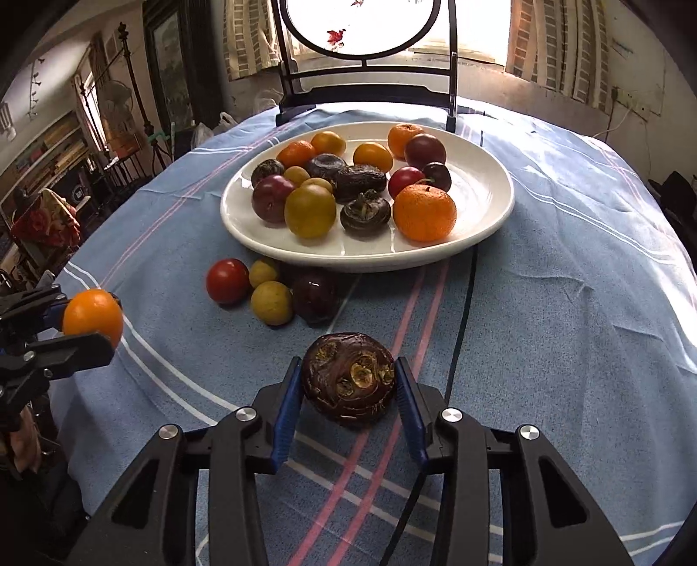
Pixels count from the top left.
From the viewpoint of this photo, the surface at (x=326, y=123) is 0.398m away.
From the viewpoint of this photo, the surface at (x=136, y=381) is 0.133m away.
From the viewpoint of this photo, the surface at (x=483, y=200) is 0.191m away.
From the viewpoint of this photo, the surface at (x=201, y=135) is 0.984m away.
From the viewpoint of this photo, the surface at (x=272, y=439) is 0.070m away.
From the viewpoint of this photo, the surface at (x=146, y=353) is 0.148m away.
